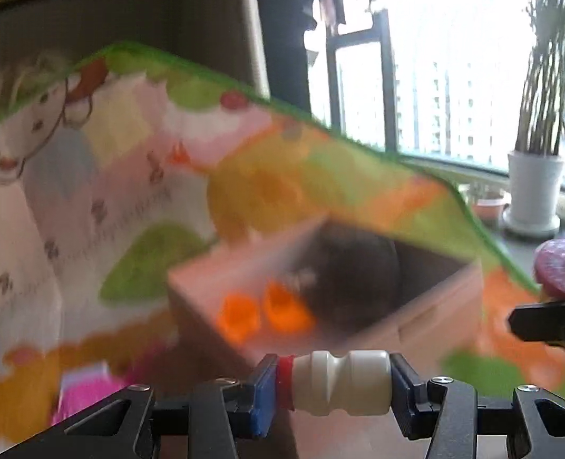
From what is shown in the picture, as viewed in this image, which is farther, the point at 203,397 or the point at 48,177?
the point at 48,177

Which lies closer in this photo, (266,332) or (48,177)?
(266,332)

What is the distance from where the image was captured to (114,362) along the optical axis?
0.329 m

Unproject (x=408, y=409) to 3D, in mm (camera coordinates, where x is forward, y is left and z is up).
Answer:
(96, -34, -49)

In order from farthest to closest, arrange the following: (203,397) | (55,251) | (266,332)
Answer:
(55,251) → (266,332) → (203,397)

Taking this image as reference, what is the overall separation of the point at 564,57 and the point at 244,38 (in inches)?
60.20

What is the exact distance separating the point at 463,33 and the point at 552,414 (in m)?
2.758

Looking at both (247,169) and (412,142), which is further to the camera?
(412,142)

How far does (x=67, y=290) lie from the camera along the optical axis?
49.0 centimetres

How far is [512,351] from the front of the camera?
0.268 metres

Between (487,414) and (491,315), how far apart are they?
0.282 m

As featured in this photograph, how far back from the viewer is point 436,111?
8.558 feet

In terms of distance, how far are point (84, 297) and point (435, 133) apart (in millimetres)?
2709

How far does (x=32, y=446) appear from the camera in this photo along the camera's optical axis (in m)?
0.057

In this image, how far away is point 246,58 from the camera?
82.0 cm

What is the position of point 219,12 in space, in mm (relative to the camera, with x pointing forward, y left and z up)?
(846, 165, 528)

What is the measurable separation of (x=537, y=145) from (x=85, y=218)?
6.145 ft

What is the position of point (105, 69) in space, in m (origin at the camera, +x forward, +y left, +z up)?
(0.558, 0.293, 0.262)

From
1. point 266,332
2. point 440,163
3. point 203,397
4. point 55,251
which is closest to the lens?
point 203,397

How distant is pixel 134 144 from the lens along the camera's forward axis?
53.9 cm

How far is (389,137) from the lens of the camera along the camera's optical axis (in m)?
2.926

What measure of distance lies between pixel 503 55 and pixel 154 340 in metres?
2.530

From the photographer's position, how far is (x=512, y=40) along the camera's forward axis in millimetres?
1905
